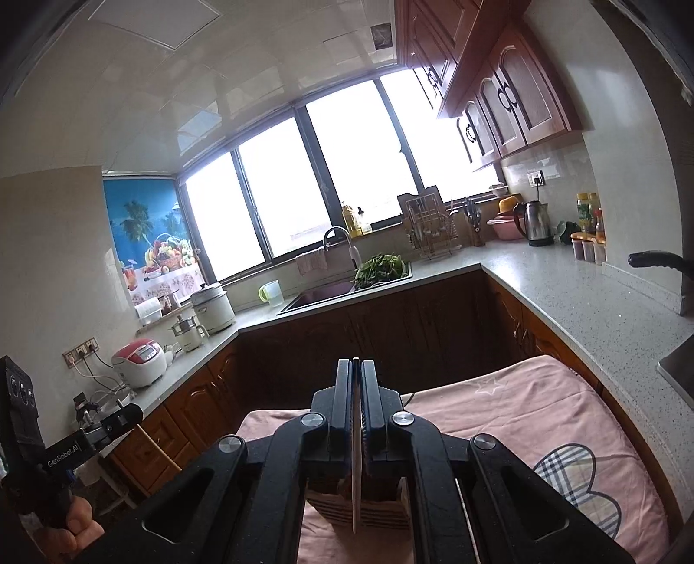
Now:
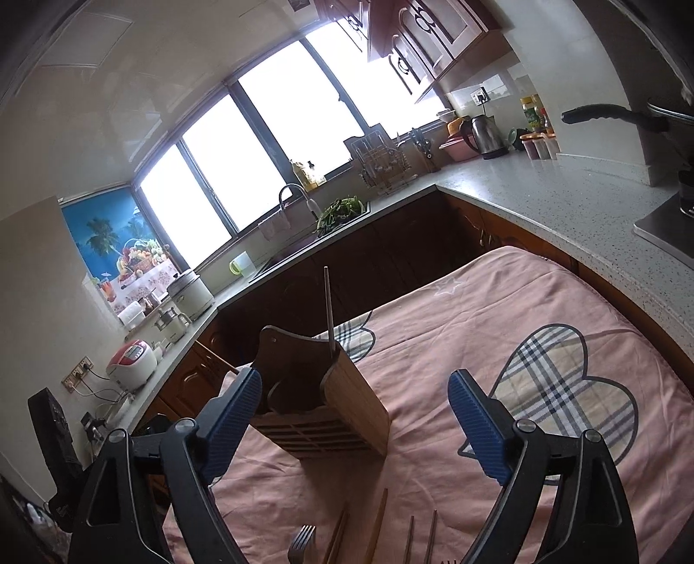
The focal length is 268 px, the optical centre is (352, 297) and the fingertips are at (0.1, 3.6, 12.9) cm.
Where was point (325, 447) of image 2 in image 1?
[363, 519]
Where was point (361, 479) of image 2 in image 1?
[394, 555]
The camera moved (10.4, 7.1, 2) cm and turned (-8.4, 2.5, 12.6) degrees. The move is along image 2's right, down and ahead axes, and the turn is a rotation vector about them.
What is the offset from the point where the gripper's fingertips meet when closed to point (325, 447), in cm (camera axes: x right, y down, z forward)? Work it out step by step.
Match in image 1: (363, 519)
Lens distortion: too large to triangulate
Depth by eye ≈ 29.0 cm
Right of the camera ≈ -3.3 cm
Down from the camera ≈ 18.4 cm
From the fingertips = (right, down, depth) − fingertips = (-3.3, 18.4, 29.0) − (0.1, 3.6, 12.9) = (-3.4, 14.8, 16.1) cm
Between the fingers? no
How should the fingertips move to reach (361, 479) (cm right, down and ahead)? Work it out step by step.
Match in image 1: (394, 555)
Lens distortion: too large to triangulate
Depth by eye ≈ 26.4 cm
Right of the camera ≈ 1.1 cm
Down from the camera ≈ 21.5 cm
From the fingertips = (right, down, depth) − fingertips = (1.1, 21.5, 26.4) − (0.1, 3.6, 12.9) = (1.0, 17.9, 13.5) cm
Between the fingers? no
